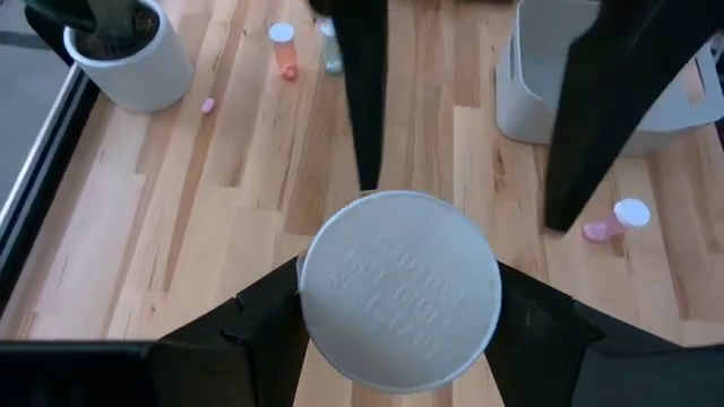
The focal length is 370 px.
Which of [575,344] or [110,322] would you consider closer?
[575,344]

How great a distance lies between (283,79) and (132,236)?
23.6cm

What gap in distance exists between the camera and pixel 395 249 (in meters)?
0.08

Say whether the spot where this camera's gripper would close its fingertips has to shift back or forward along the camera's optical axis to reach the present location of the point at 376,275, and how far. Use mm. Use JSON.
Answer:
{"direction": "back", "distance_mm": 28}

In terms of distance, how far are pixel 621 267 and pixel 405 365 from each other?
38.6 centimetres

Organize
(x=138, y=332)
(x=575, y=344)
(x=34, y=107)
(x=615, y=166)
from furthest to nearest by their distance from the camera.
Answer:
(x=34, y=107), (x=615, y=166), (x=138, y=332), (x=575, y=344)

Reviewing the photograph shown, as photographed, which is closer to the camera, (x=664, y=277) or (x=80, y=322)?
(x=80, y=322)

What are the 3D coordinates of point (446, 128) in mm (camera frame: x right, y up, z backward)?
(94, 90, -420)

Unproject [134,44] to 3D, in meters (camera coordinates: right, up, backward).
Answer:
(-0.227, 0.159, -0.357)

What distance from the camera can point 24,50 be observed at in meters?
1.48

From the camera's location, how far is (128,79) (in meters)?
0.36

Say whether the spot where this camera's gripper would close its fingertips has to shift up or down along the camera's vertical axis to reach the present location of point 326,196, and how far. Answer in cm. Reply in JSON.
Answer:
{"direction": "up", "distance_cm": 3.0}

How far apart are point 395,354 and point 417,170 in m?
0.33

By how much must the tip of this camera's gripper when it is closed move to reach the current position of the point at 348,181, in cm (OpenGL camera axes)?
(-2.6, 4.5, -28.0)

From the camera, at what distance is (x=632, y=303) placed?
356 mm

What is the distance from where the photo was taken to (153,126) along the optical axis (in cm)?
40.4

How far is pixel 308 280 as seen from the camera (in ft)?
0.27

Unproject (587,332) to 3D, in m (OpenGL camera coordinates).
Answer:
(0.037, -0.021, -0.061)

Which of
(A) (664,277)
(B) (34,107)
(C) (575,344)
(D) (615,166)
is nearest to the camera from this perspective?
(C) (575,344)

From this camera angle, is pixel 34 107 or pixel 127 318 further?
pixel 34 107

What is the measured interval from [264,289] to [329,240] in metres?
0.02

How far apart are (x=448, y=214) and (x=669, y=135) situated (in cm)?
40.3

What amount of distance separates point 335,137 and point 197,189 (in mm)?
156

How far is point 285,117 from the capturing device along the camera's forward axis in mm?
416

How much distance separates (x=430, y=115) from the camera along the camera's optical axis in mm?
425

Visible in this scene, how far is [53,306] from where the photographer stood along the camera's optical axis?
33.0 centimetres

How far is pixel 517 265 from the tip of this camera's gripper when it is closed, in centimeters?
29.6
